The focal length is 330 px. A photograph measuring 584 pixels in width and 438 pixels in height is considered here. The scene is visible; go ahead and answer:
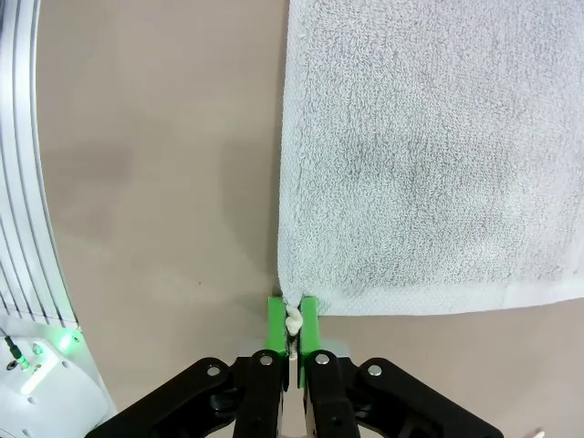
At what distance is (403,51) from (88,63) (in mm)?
134

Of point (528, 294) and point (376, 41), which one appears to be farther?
point (528, 294)

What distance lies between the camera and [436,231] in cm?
14.0

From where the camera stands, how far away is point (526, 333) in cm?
16.5

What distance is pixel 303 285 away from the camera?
0.150 meters

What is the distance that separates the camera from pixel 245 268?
0.148 m

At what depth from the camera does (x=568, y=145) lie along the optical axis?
12.2 centimetres

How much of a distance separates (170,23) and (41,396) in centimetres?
42.5

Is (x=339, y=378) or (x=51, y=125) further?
(x=51, y=125)

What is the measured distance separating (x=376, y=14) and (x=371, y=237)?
0.309 feet

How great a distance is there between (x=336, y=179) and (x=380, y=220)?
2.6cm

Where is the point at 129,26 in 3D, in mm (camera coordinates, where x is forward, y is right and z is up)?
(108, -69, 84)

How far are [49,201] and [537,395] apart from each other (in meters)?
0.366

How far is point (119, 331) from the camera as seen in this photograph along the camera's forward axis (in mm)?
165

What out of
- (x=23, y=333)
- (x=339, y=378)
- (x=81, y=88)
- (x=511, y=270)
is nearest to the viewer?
(x=339, y=378)

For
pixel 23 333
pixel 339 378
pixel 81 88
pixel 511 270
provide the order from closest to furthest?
pixel 339 378, pixel 81 88, pixel 511 270, pixel 23 333

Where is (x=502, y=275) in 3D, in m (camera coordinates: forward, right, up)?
(0.148, 0.110, -0.026)

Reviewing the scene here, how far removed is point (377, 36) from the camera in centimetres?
11.1

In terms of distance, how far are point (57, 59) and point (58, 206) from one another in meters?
0.073

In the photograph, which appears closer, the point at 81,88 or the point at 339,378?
the point at 339,378

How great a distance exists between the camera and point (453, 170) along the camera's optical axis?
0.130m

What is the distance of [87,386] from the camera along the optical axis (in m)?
0.345

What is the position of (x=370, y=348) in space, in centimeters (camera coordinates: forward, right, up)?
(16.4, 4.1, -6.5)
